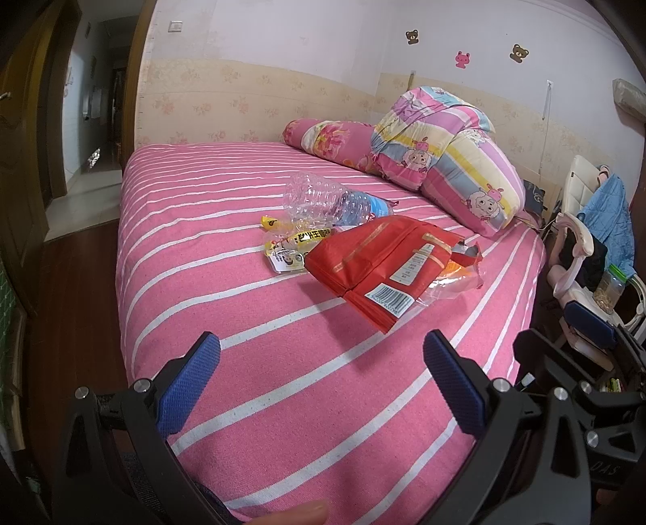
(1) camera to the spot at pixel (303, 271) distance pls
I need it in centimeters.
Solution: 32.6 cm
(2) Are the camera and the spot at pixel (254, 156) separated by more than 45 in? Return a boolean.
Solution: false
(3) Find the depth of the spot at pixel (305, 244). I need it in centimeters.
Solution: 33.0 cm
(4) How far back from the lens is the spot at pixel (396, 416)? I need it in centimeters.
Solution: 18.3 cm
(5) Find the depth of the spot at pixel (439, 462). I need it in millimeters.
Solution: 158 mm
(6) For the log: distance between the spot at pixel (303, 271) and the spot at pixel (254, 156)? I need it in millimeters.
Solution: 774 mm
